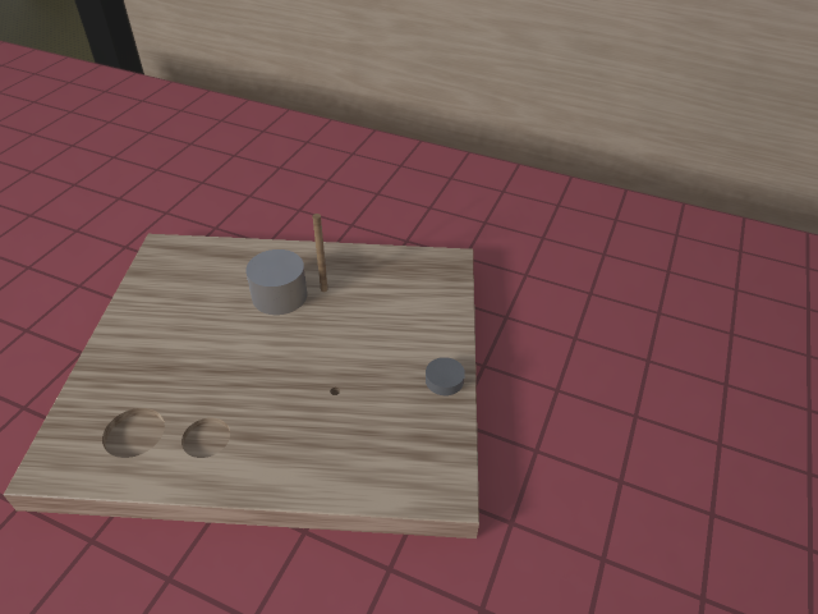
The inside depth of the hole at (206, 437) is 4 mm.
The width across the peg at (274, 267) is 33 mm.
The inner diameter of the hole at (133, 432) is 30 mm.
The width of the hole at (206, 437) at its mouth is 24 mm.
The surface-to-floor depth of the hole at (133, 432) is 5 mm.
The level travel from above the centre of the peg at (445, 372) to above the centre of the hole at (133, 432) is 159 mm.
